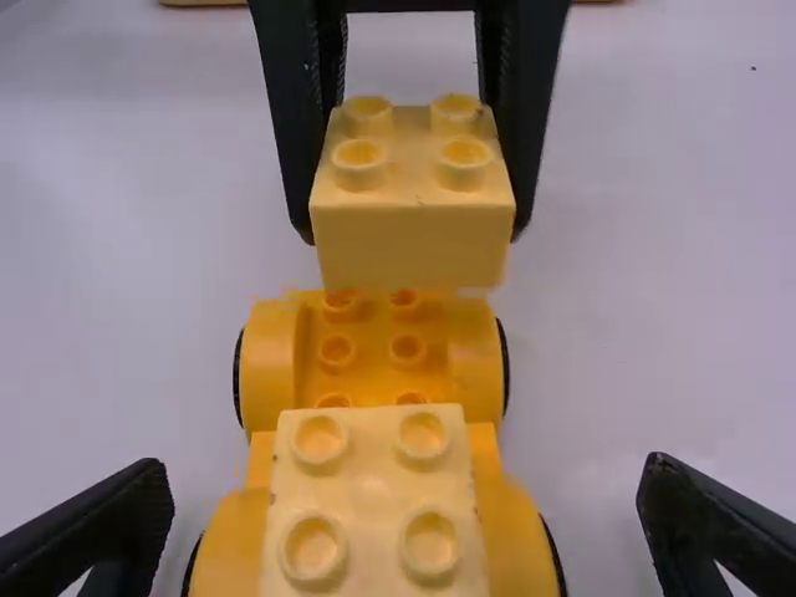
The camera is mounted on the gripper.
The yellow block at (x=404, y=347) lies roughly 3 centimetres from the fingertips.
